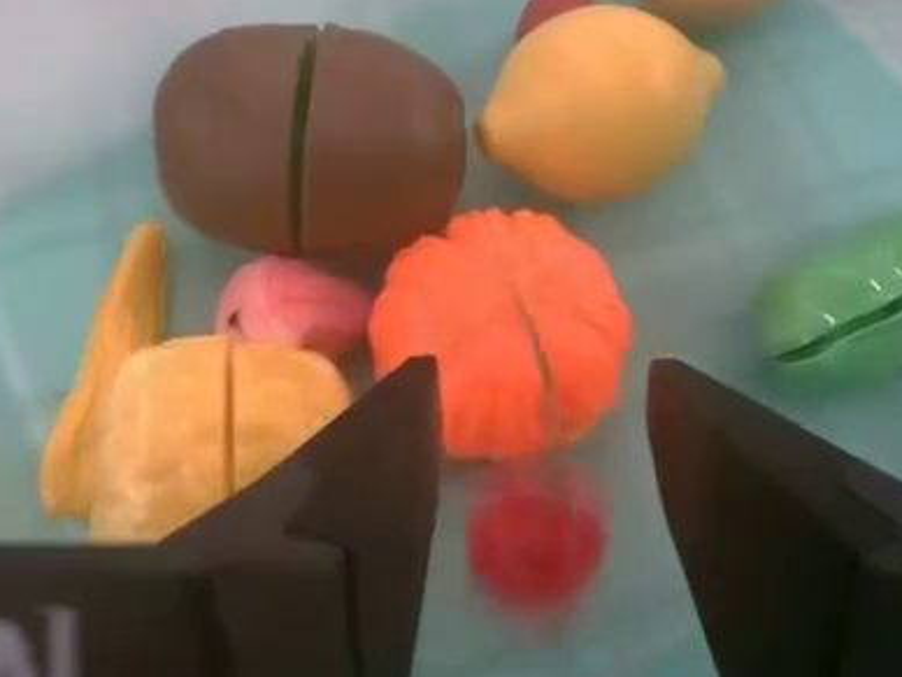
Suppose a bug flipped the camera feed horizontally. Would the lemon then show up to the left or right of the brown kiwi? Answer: left
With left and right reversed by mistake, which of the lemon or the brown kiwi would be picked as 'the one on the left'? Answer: the lemon
